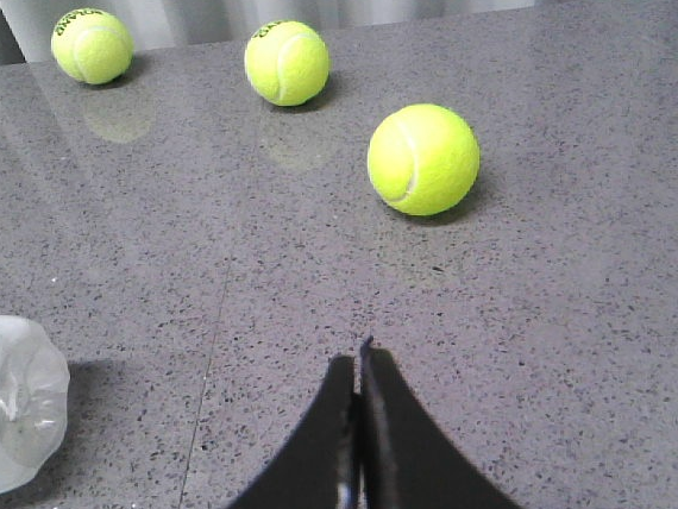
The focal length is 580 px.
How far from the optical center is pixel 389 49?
567 millimetres

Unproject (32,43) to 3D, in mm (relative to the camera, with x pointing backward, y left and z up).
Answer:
(-627, 324, 224)

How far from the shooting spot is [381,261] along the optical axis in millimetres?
342

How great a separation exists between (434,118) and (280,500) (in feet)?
0.964

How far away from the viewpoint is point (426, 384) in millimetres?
274

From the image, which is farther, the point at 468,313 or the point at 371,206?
the point at 371,206

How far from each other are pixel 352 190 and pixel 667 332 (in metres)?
0.208

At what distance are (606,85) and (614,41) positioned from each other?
8.8 centimetres

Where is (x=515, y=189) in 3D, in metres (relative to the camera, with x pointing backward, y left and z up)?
(-0.376, -0.115, 0.042)

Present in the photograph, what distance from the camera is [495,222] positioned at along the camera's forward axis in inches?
13.95

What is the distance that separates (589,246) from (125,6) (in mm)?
526

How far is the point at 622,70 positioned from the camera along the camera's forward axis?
1.569ft

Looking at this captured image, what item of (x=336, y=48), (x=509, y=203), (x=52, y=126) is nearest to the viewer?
(x=509, y=203)

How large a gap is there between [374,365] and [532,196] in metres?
0.293

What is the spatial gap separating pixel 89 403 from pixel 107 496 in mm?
53

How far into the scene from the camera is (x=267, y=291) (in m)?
0.334

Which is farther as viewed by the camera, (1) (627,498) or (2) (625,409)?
(2) (625,409)

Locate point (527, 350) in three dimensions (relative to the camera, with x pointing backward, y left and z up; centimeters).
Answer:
(-28.2, -9.1, -4.6)

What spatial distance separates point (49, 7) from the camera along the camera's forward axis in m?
0.608

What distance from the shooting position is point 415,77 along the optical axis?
51.4 cm

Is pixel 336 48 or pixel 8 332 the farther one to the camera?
pixel 336 48

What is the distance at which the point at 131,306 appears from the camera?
339mm

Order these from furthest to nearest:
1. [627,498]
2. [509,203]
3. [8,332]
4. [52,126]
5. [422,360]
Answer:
[52,126], [509,203], [422,360], [8,332], [627,498]
